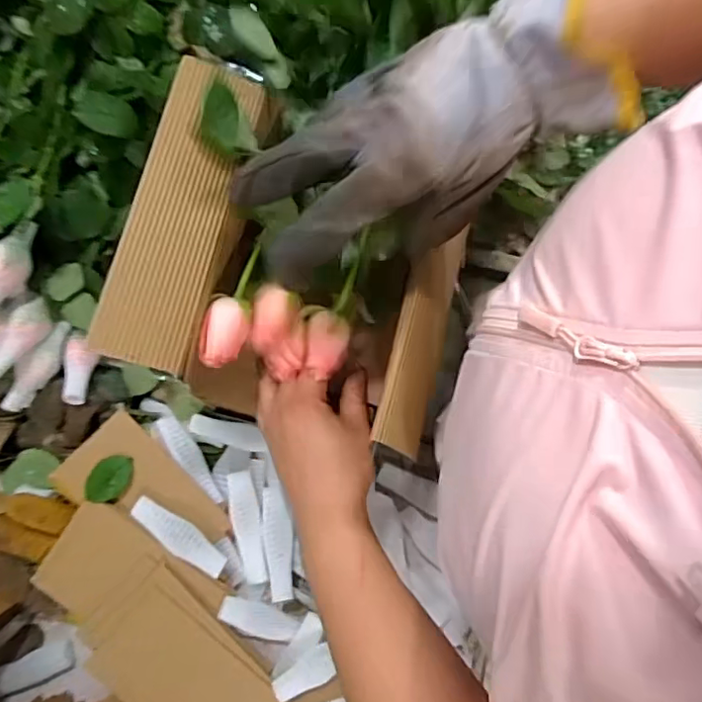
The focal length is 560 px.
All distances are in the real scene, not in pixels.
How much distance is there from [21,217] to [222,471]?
0.906 ft

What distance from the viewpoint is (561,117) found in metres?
0.285

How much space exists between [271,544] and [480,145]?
0.366m

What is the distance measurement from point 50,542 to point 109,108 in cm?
37.9

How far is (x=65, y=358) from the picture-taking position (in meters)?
0.502

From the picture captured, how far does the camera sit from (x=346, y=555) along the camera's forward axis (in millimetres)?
340

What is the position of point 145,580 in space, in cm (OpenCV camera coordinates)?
(-16.9, 18.9, 46.1)

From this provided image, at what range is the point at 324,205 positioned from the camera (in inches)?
11.43

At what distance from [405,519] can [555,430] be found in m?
0.319

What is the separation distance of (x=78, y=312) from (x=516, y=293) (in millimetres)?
398

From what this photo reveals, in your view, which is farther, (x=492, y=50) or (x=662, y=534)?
(x=492, y=50)

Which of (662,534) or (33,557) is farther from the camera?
(33,557)

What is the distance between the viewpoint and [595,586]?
0.601 ft

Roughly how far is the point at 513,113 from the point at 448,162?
1.52 inches

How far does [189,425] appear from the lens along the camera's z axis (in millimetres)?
492

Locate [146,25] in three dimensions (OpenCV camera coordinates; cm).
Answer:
(-19.7, -31.4, 53.9)

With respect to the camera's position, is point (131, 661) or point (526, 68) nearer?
point (526, 68)

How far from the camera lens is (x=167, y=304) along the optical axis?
34.8cm

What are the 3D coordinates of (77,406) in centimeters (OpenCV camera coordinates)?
(-24.1, 4.9, 49.2)

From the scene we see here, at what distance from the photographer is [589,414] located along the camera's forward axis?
201mm

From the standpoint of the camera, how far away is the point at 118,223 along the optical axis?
0.526 meters

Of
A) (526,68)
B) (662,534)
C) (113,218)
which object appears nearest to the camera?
(662,534)

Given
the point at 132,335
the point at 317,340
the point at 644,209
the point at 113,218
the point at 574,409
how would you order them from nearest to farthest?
the point at 574,409 → the point at 644,209 → the point at 132,335 → the point at 317,340 → the point at 113,218
